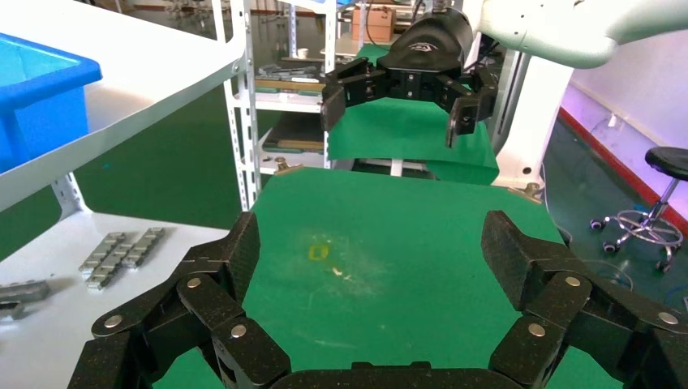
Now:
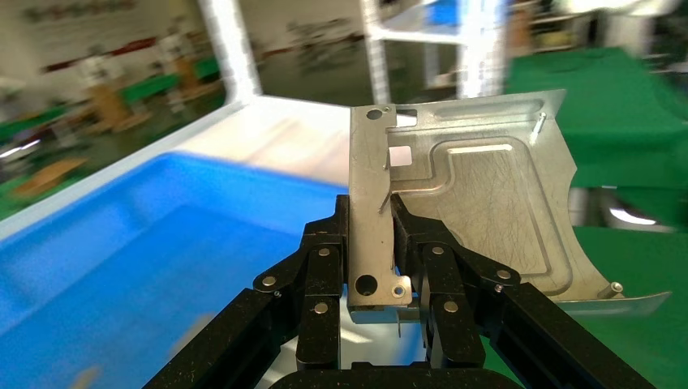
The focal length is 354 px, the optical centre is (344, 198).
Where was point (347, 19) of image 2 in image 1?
out of view
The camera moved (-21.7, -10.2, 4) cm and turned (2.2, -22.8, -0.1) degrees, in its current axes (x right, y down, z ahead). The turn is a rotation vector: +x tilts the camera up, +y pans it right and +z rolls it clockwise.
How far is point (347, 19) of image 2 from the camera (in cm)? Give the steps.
Same point in image 1: out of view, so can't triangulate
Estimated depth ≈ 477.9 cm
